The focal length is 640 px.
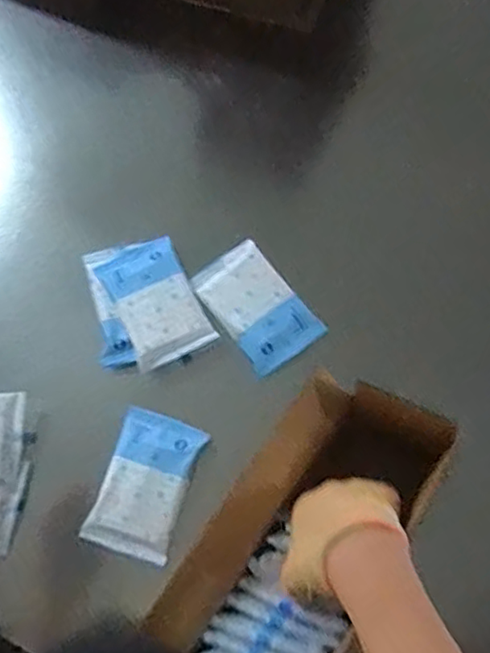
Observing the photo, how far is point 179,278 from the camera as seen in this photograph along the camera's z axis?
67.6cm

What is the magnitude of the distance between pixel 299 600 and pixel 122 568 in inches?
14.19

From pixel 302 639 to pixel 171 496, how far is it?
0.190m

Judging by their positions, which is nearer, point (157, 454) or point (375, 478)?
point (375, 478)

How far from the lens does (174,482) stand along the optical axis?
61.6 cm

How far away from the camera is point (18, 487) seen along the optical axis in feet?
2.071

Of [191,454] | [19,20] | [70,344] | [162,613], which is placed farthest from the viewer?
[19,20]

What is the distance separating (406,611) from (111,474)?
0.336 m

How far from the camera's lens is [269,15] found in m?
0.797

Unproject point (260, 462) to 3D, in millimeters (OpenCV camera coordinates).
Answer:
(12, 104, 490)

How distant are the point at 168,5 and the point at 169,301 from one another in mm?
379

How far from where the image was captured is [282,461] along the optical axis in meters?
0.490

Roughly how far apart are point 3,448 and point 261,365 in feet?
0.878

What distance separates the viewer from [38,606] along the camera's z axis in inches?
30.26

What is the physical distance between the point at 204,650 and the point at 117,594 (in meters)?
0.329

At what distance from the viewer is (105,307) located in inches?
26.72

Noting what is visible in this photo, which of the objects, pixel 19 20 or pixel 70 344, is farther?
pixel 19 20

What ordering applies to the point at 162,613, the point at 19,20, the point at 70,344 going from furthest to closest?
the point at 19,20 → the point at 70,344 → the point at 162,613

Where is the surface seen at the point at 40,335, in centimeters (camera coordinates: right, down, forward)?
(-23.2, 1.0, 72.6)

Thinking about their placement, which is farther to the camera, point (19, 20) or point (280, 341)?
point (19, 20)

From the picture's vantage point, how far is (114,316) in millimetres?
672

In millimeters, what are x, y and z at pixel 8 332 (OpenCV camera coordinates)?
(-264, 7, 716)

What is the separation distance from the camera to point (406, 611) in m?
0.386
